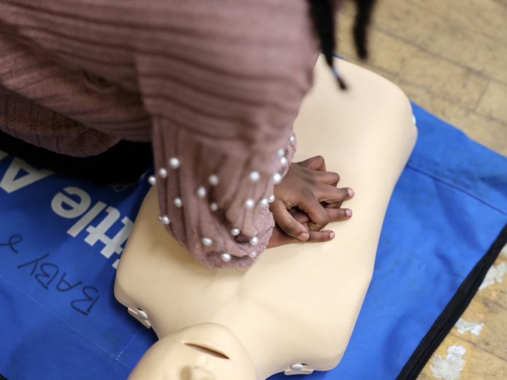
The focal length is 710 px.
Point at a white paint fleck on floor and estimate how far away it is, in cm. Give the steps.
Pixel: (449, 364)
Edges: (437, 378), (464, 346)
Size in pixels = √((464 − 437)² + (378 − 346)²) = 42 px
Physical size ≈ 6.3 cm
Depth = focal length × physical size / size in pixels = 710 × 6.3 / 42 = 106.5 cm
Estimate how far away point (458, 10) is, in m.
1.36
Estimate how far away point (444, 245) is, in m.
1.13
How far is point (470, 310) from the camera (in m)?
1.11
